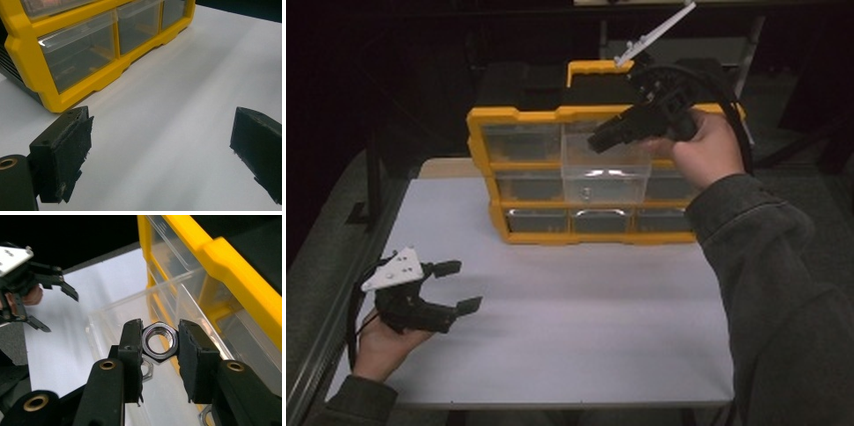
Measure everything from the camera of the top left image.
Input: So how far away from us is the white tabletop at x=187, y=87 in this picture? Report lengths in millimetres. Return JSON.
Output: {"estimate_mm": 310}
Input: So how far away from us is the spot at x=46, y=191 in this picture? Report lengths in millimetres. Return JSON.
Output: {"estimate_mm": 67}
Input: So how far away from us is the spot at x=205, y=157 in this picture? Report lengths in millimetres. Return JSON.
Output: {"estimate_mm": 221}
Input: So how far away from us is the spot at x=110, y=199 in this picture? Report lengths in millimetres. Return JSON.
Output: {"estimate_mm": 189}
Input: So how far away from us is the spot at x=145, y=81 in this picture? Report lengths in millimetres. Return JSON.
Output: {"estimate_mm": 319}
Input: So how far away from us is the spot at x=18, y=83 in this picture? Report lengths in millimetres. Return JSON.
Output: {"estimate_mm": 265}
